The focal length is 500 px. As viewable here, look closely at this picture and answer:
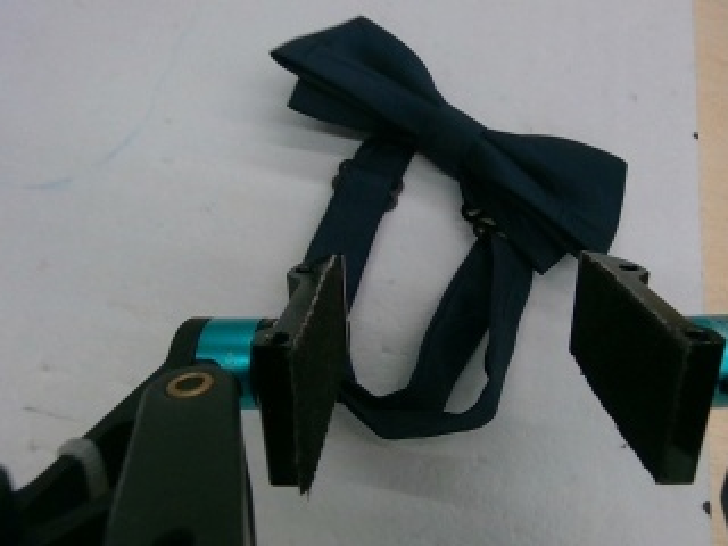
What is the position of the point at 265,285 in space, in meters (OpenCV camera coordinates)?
(-0.030, 0.004, 0.154)

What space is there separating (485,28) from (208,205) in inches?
4.99

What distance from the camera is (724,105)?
0.18 m

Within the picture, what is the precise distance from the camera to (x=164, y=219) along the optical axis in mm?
163

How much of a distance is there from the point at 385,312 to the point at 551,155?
0.233 feet

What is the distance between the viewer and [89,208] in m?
0.17

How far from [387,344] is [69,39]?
16.5cm

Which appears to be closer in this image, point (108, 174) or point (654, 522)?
point (654, 522)

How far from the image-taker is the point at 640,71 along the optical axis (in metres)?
0.18

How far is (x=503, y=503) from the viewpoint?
12.9 cm

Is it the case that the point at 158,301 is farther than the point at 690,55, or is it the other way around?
the point at 690,55

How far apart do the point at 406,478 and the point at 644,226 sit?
4.42 inches

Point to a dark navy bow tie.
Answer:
[462, 137]

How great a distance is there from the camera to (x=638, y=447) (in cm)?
7.5

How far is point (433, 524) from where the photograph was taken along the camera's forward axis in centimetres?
12.8

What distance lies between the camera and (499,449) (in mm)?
134

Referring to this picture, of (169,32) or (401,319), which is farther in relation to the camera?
(169,32)

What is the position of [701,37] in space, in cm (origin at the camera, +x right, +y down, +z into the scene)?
(14.2, -9.9, 19.4)
